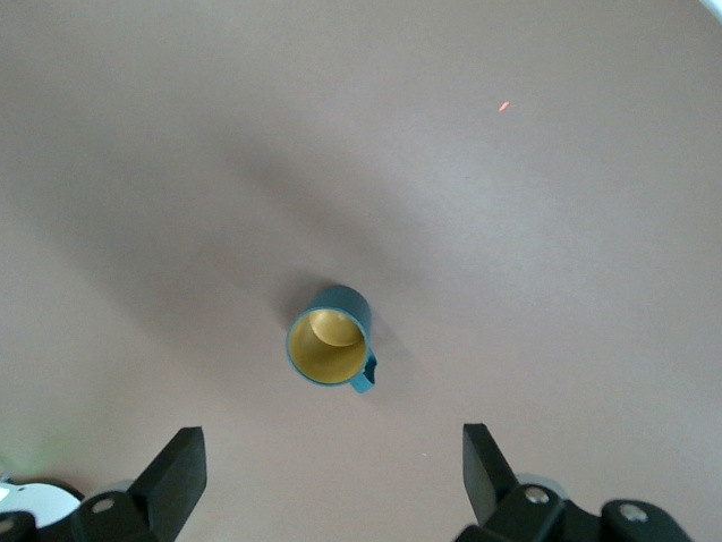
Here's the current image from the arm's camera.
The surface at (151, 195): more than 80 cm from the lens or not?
Nope

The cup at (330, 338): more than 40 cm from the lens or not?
Yep

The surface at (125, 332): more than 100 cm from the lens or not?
Nope

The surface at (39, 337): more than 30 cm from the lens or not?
Yep

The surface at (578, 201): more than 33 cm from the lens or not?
Yep

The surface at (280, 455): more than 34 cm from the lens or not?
Yep

